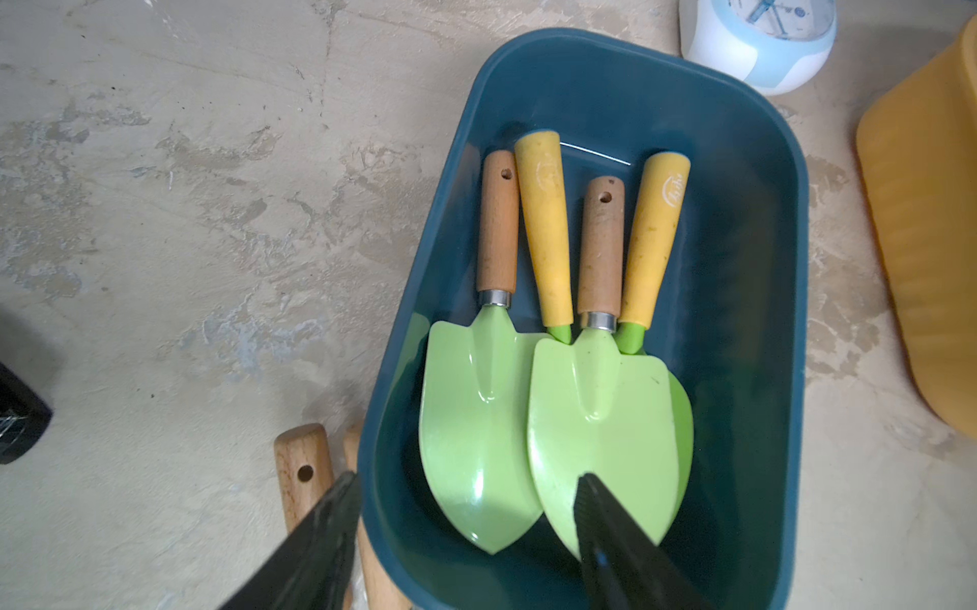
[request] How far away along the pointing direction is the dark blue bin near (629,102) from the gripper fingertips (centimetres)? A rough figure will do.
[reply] 16 centimetres
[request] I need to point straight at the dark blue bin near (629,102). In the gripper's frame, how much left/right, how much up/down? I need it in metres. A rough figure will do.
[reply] 0.09 metres right and 0.09 metres up
